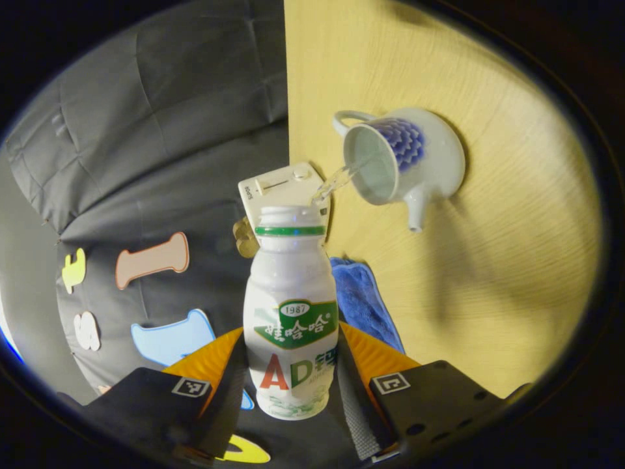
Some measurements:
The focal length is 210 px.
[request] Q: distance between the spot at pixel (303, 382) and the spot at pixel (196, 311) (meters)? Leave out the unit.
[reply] 0.525
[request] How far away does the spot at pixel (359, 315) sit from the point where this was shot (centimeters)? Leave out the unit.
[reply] 41.6
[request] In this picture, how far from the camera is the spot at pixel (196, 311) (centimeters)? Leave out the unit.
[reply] 48.4
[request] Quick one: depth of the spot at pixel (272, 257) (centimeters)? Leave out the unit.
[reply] 9.9
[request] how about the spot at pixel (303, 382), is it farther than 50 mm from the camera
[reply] yes
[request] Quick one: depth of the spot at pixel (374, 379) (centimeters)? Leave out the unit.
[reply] 6.5
